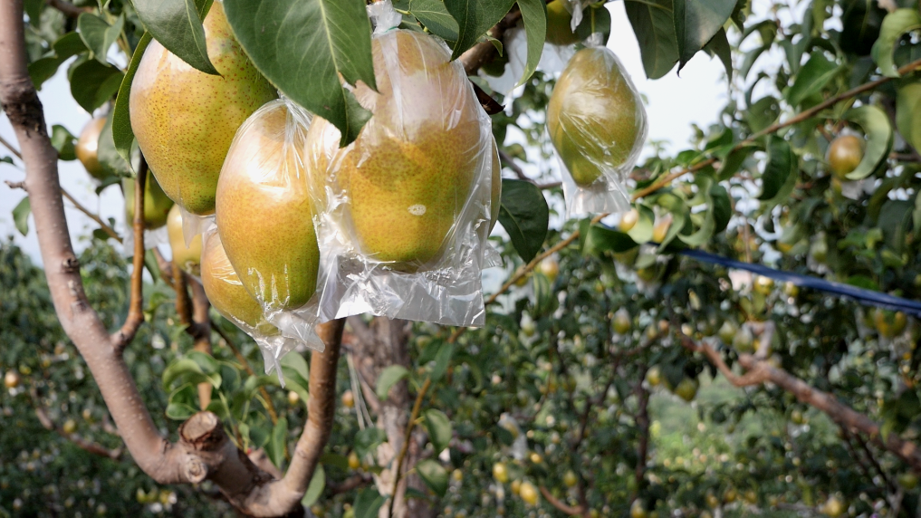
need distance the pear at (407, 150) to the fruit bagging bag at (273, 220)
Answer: roughly 7.7 cm
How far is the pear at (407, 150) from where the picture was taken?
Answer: roughly 39.6 cm
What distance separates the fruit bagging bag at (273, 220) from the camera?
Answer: roughly 42.2 cm
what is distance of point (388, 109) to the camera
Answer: roughly 40.0 cm
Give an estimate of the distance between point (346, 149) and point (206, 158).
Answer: roughly 11.0 cm
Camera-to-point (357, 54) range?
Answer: roughly 35.2 cm
